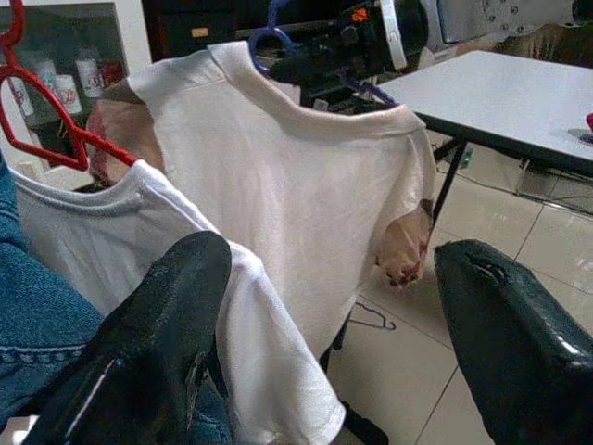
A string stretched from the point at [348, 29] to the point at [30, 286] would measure 10 inches.
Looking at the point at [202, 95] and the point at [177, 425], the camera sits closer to the point at [177, 425].
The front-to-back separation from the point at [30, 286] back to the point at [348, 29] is 4 inches.
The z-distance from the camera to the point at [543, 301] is 3 inches.
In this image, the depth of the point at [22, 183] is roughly 11 inches.
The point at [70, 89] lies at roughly 35 inches from the camera.
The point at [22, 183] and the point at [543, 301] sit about 13 inches from each other.
